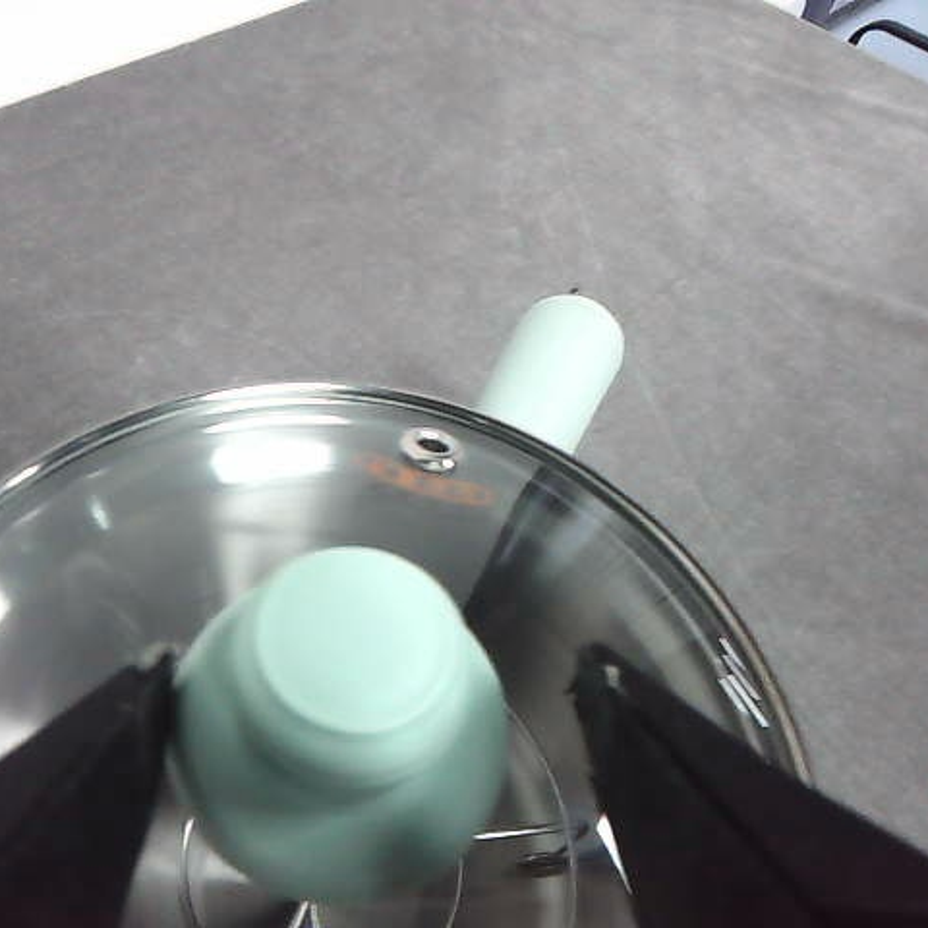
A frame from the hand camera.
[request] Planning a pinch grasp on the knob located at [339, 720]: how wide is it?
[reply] Around 4.5 centimetres
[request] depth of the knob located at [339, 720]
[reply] Around 10.6 centimetres
